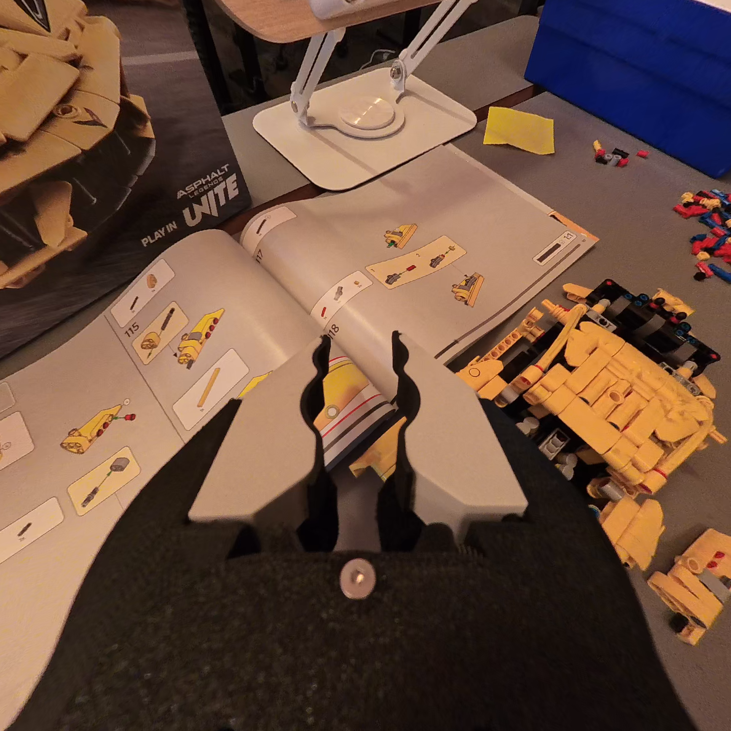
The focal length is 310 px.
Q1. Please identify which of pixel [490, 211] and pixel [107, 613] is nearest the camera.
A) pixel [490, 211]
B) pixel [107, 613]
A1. B)

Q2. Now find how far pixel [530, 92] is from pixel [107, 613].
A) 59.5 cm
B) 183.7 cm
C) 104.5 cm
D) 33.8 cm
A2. A)

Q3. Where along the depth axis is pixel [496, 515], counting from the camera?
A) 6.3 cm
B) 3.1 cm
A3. A)

